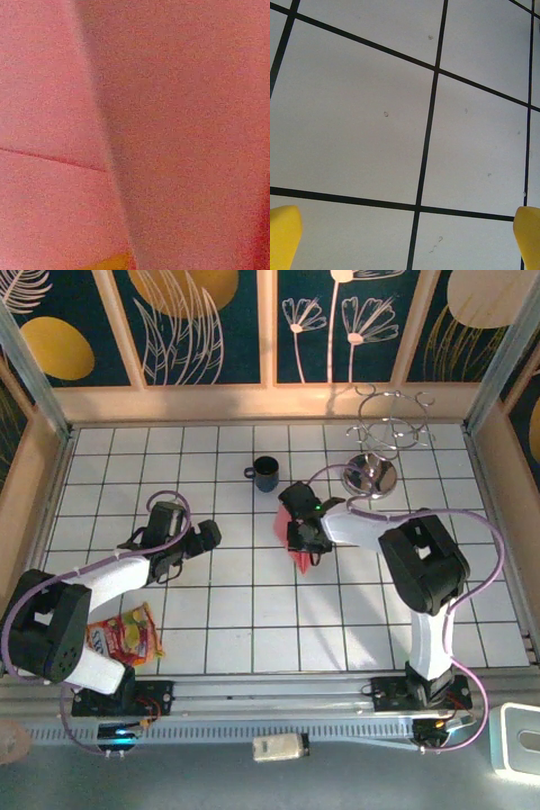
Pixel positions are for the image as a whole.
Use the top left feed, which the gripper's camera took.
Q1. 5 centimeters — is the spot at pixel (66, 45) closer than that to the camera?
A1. no

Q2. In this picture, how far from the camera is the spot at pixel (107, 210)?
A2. around 9.5 centimeters

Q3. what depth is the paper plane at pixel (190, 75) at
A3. around 7.7 centimeters

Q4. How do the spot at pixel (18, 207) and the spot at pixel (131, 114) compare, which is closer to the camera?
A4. the spot at pixel (131, 114)

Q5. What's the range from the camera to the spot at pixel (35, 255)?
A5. around 10.2 centimeters

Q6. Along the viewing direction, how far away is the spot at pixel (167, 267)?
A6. around 8.6 centimeters

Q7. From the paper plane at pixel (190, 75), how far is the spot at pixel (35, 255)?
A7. around 5.8 centimeters

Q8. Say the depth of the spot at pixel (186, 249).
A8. around 8.5 centimeters

